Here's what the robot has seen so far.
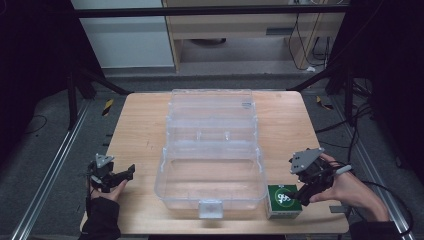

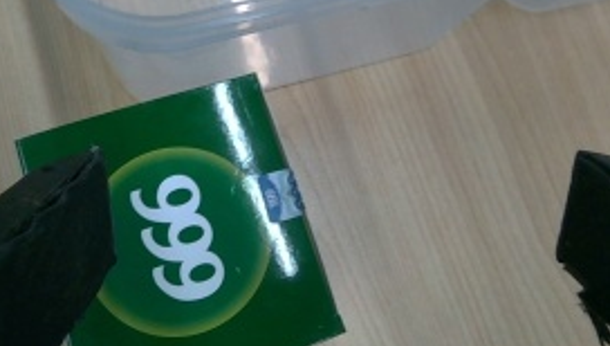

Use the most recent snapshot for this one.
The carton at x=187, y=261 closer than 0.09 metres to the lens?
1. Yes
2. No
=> 2.
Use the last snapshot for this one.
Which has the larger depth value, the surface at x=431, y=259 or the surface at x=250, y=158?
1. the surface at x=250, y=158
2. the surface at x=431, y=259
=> 2.
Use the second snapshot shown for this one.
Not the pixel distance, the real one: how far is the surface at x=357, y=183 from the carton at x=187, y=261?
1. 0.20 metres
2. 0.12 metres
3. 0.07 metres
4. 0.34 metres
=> 2.
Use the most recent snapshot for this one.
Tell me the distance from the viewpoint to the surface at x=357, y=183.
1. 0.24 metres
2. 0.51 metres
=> 1.
